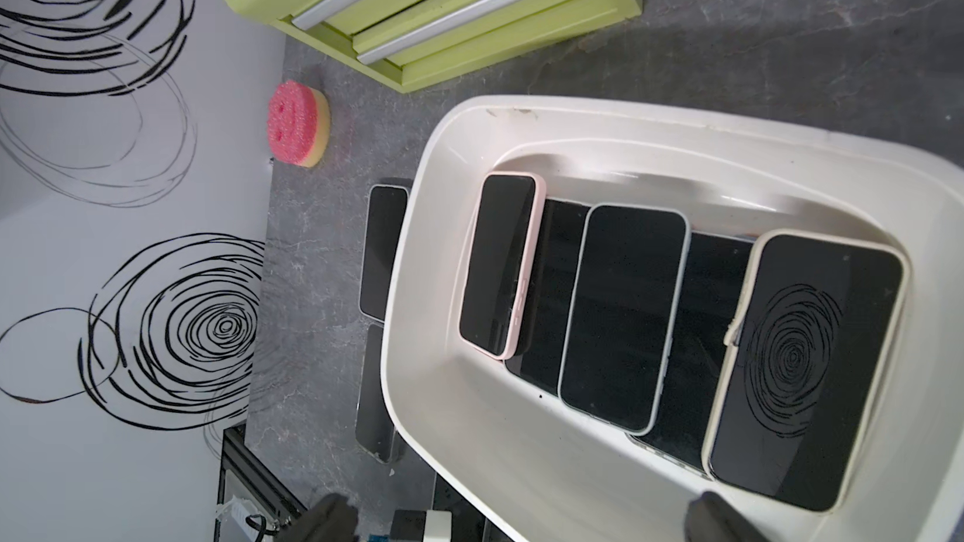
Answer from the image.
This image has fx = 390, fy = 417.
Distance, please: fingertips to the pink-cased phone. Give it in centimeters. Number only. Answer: 26.4
